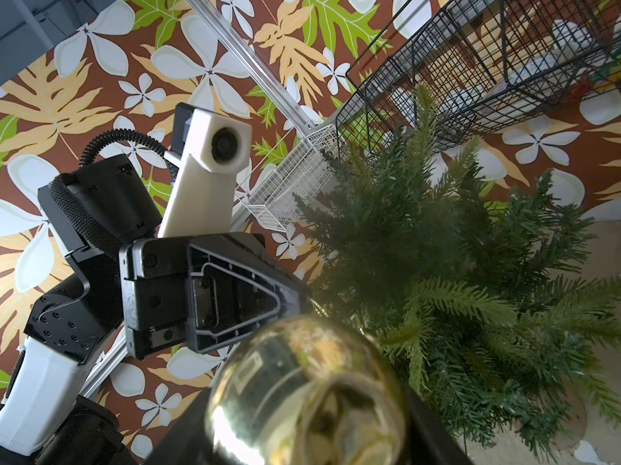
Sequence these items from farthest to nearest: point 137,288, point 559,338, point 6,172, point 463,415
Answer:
1. point 6,172
2. point 463,415
3. point 559,338
4. point 137,288

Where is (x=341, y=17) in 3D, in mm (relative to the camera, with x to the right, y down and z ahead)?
(55, -362, 534)

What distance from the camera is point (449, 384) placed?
9.61 inches

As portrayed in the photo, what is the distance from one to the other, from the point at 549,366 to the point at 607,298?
0.07 meters

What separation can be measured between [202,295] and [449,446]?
141 mm

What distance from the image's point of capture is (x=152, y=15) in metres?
0.72

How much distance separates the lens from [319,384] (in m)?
0.07

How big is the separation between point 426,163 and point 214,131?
0.588 feet

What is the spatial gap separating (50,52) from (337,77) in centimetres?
63.7

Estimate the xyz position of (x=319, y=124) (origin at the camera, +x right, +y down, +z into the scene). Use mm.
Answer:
(23, -283, 824)

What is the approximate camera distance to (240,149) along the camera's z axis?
18.8 cm

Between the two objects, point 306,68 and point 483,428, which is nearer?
point 483,428

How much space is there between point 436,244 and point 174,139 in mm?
210

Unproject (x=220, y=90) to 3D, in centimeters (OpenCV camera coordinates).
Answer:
(-24.3, -35.5, 77.8)

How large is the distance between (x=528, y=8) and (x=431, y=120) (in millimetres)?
243

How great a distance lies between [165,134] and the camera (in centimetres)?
72.0

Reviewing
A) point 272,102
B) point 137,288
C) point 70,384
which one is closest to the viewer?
point 137,288

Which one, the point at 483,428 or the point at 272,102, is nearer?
the point at 483,428

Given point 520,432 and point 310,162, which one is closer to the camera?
point 520,432

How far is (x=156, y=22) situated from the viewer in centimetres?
72.3

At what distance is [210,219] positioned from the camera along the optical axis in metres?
0.20

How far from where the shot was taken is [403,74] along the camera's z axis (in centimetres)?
50.0

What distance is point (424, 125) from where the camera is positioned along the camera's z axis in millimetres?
259
